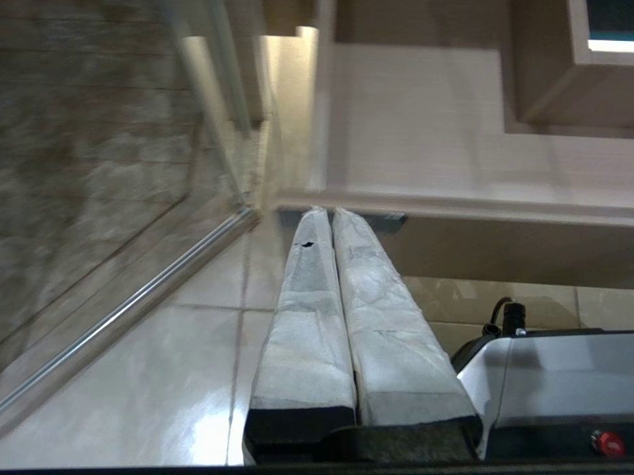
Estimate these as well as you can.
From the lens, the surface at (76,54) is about 33.1 in away.
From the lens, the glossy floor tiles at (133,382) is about 27.0 in away.
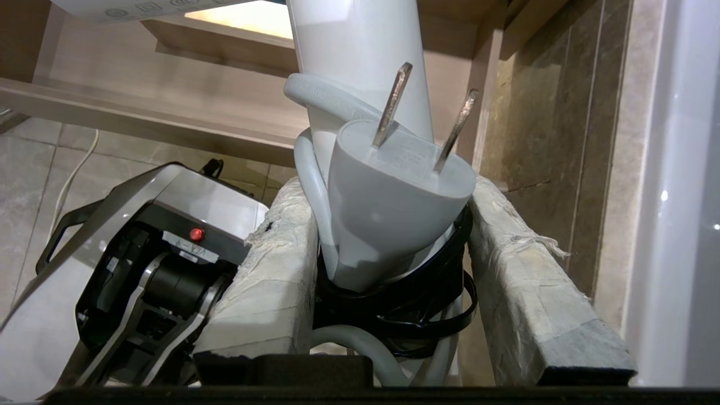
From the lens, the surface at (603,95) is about 20.8 in away.
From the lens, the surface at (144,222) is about 30.7 in away.
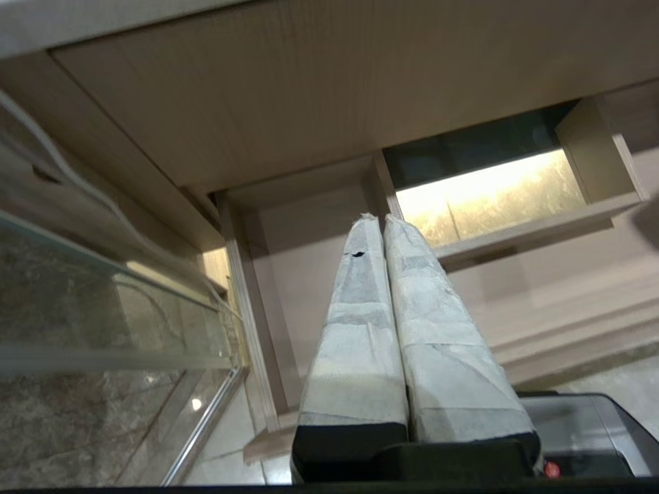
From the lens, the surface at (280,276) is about 31.7 in away.
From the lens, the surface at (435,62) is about 19.1 in away.
